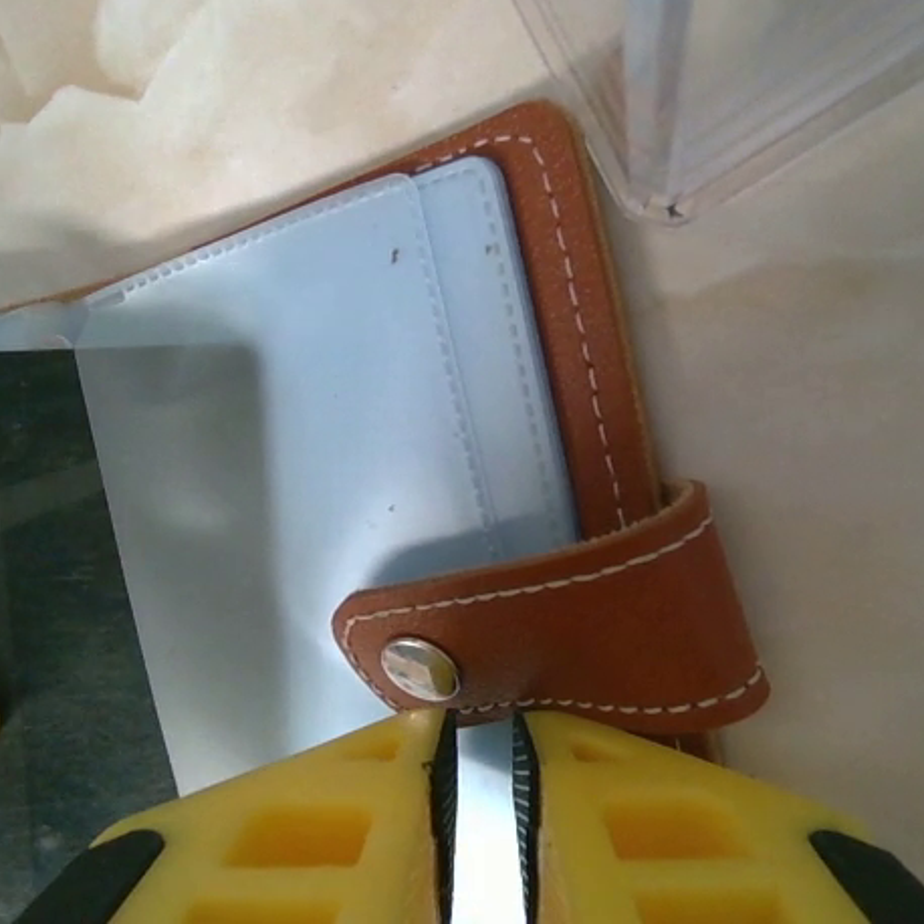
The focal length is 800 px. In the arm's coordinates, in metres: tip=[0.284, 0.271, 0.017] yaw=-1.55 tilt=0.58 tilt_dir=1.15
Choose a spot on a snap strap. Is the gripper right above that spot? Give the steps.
Snap strap: at (545, 642)
Where the gripper would land: (492, 745)
Offset right in the picture ≈ 0.009 m
Offset up in the picture ≈ 0.017 m
Picture right, in the arm's axes = (cos(yaw), sin(yaw)) = (cos(-1.55), sin(-1.55)) = (0.021, -1.000)
Picture up, in the arm's axes = (-sin(yaw), cos(yaw)) = (1.000, 0.021)
Move = offset right × picture right + offset up × picture up = 0.009 × (0.021, -1.000) + 0.017 × (1.000, 0.021) = (0.017, -0.009) m
Target = tip + move = (0.284, 0.271) + (0.017, -0.009) = (0.301, 0.262) m
Distance to move = √(0.017² + (-0.009)²) = 0.019 m
Lined up (within 0.02 m)? 0.019 < 0.02, so yes
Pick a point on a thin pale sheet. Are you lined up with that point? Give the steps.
Thin pale sheet: at (475, 844)
Where the gripper would land: (492, 745)
Offset right in the picture ≈ -0.002 m
Offset up in the picture ≈ -0.015 m
Picture right, in the arm's axes = (cos(yaw), sin(yaw)) = (cos(-1.55), sin(-1.55)) = (0.021, -1.000)
Picture up, in the arm's axes = (-sin(yaw), cos(yaw)) = (1.000, 0.021)
Move = offset right × picture right + offset up × picture up = -0.002 × (0.021, -1.000) + (-0.015) × (1.000, 0.021) = (-0.015, 0.002) m
Target = tip + move = (0.284, 0.271) + (-0.015, 0.002) = (0.269, 0.273) m
Distance to move = √((-0.015)² + 0.002²) = 0.015 m
Lined up (within 0.02 m)? 0.015 < 0.02, so yes
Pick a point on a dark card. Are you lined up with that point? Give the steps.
Dark card: at (1, 563)
Where the gripper would land: (492, 745)
Offset right in the picture ≈ -0.081 m
Offset up in the picture ≈ 0.011 m
Picture right, in the arm's axes = (cos(yaw), sin(yaw)) = (cos(-1.55), sin(-1.55)) = (0.021, -1.000)
Picture up, in the arm's axes = (-sin(yaw), cos(yaw)) = (1.000, 0.021)
Move = offset right × picture right + offset up × picture up = -0.081 × (0.021, -1.000) + 0.011 × (1.000, 0.021) = (0.009, 0.081) m
Target = tip + move = (0.284, 0.271) + (0.009, 0.081) = (0.293, 0.352) m
Distance to move = √(0.009² + 0.081²) = 0.081 m
Lined up (within 0.02 m)? 0.081 ≥ 0.02, so no
